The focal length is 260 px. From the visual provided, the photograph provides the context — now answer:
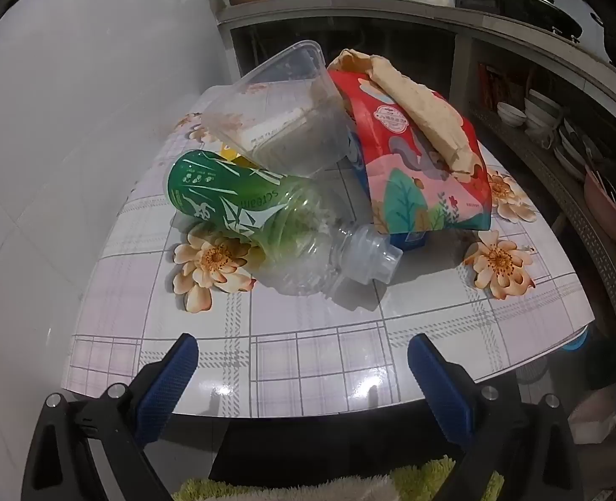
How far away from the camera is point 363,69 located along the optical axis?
21.6 cm

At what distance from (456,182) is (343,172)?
0.15 metres

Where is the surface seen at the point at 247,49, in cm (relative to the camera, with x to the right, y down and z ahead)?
(-31.1, -109.5, 106.7)

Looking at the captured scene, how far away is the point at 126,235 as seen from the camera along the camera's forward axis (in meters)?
0.26

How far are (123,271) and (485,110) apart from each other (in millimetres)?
1196

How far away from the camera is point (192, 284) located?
0.703 feet

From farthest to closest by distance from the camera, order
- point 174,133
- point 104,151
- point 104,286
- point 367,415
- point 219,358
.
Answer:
1. point 174,133
2. point 104,151
3. point 104,286
4. point 219,358
5. point 367,415

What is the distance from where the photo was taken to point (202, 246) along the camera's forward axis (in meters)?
0.24

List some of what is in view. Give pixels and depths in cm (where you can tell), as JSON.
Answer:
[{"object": "tiled wall", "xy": [47, 151]}, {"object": "green label", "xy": [253, 218], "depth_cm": 17.6}, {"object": "flowered table", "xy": [299, 362], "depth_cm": 16.6}, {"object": "clear plastic container", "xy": [282, 113]}]

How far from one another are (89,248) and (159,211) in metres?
0.11

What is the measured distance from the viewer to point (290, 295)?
0.20 m

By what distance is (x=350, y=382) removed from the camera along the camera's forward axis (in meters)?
0.15

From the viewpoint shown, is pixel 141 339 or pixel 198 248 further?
pixel 198 248

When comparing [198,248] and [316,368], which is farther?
[198,248]

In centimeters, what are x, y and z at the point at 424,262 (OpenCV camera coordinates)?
(10.1, 0.9, 21.0)

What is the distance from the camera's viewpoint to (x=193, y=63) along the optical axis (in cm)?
56.3

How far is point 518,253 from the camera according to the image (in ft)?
0.67

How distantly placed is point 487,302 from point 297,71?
231 millimetres
